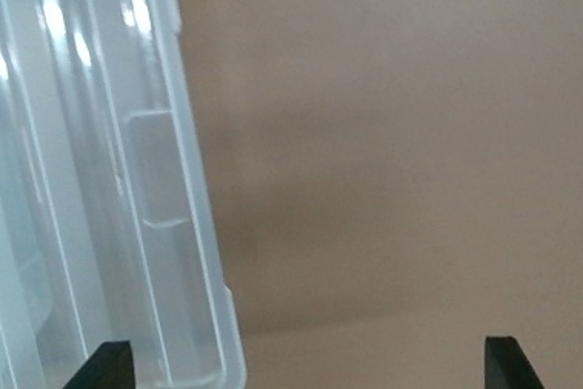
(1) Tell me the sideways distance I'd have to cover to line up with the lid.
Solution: 24.7 centimetres to the left
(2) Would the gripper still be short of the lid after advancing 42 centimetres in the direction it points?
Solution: no
